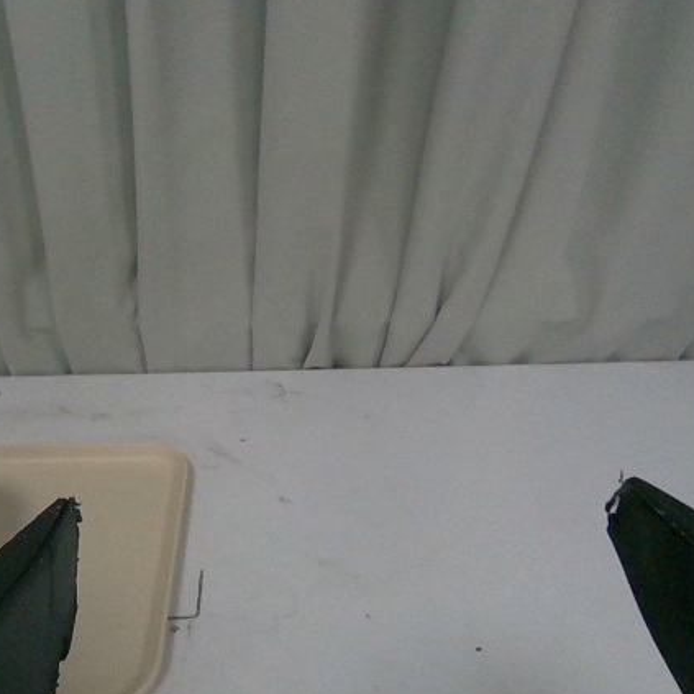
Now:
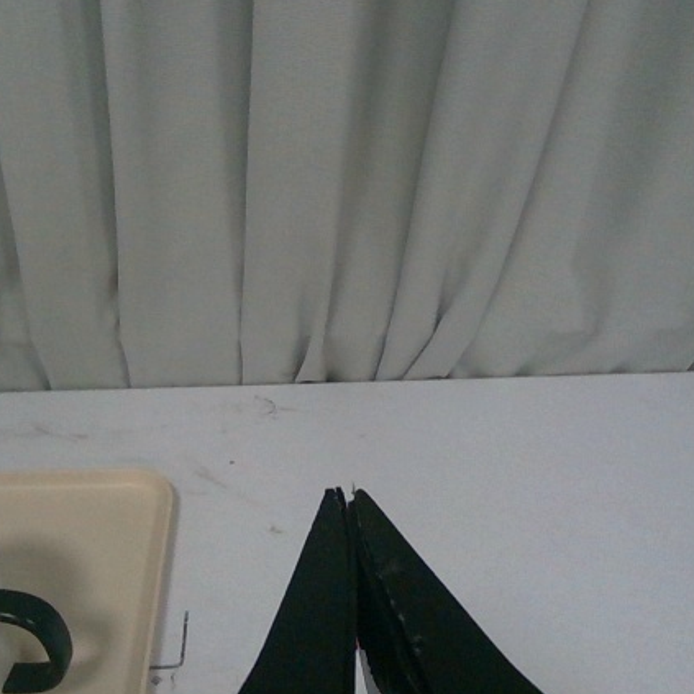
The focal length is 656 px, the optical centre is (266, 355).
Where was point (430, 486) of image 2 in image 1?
[430, 462]
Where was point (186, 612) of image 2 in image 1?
[201, 571]
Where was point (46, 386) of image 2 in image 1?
[67, 370]
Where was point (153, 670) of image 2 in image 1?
[171, 619]
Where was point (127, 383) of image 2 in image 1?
[144, 368]
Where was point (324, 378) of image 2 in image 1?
[330, 364]
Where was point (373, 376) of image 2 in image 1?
[377, 363]
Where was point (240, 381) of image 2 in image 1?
[250, 366]
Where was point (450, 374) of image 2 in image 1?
[450, 361]
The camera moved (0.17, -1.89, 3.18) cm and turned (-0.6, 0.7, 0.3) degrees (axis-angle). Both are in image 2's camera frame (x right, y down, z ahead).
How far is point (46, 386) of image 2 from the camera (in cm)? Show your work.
Same point in image 1: (67, 370)
Lens distortion: small
With the camera's turn undone = (67, 370) rotated by (0.6, -0.7, -0.3) degrees = (58, 364)
Shift in y = 364 − 386 = -22 px
Pixels from centre = 364 − 355 = 9 px
Depth = (focal length × move down − pixels from centre × move ahead) ÷ shift = (656 × (-1.89) − 9 × 3.18) ÷ (-22) = (-1239.84 − 28.62) ÷ (-22) = -1268.46 ÷ (-22) = 57.7 cm
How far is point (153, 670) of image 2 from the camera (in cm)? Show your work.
Same point in image 1: (171, 619)
Lens distortion: small
With the camera's turn undone = (171, 619) rotated by (0.6, -0.7, -0.3) degrees = (165, 612)
Shift in y = 612 − 670 = -58 px
Pixels from centre = 612 − 355 = 257 px
Depth = (focal length × move down − pixels from centre × move ahead) ÷ shift = (656 × (-1.89) − 257 × 3.18) ÷ (-58) = (-1239.84 − 817.26) ÷ (-58) = -2057.1 ÷ (-58) = 35.5 cm
